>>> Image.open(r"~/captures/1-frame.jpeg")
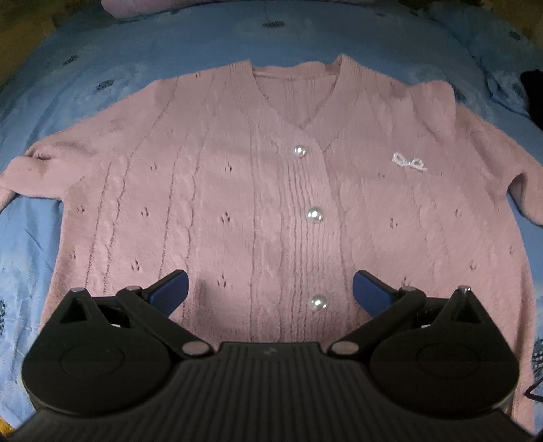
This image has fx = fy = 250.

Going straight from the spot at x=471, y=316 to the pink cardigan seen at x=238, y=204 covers 17 cm.
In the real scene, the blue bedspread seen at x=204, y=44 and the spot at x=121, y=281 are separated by 42 cm, point to point.
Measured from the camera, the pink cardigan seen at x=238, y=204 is 20 cm away.
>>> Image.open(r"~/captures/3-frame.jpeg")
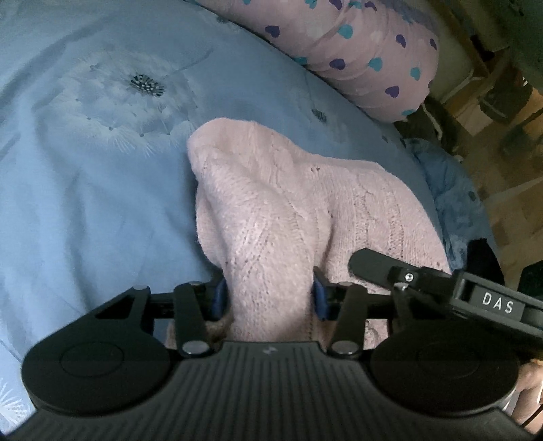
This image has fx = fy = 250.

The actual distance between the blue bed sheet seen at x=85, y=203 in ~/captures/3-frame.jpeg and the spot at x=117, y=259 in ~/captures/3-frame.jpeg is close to 5 cm.
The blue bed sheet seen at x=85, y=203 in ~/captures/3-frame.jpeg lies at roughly 14 cm from the camera.
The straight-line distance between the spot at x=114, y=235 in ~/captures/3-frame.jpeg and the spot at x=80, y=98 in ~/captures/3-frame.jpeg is 15 cm.
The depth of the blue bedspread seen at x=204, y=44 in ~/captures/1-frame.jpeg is 39 cm.
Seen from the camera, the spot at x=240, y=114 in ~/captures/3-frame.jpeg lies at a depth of 31 cm.
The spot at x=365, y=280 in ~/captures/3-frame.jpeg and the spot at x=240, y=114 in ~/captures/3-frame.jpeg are 25 cm apart.
